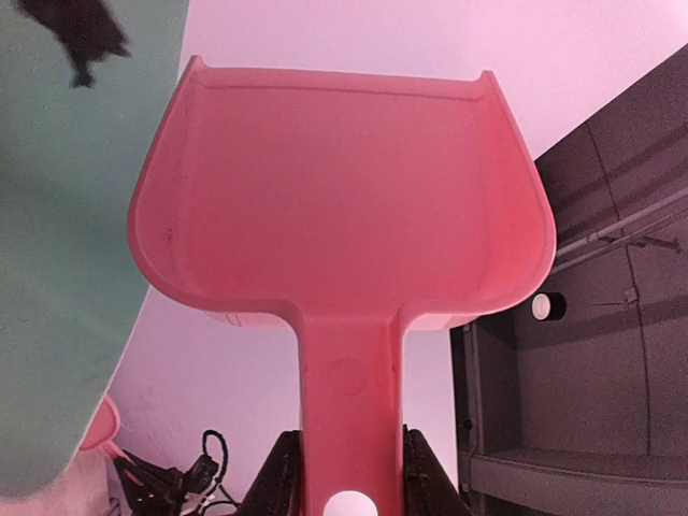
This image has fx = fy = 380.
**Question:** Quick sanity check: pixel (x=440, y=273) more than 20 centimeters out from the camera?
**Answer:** No.

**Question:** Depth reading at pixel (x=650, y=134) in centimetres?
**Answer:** About 184.1 centimeters.

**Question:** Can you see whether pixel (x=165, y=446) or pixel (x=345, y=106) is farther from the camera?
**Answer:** Pixel (x=165, y=446).

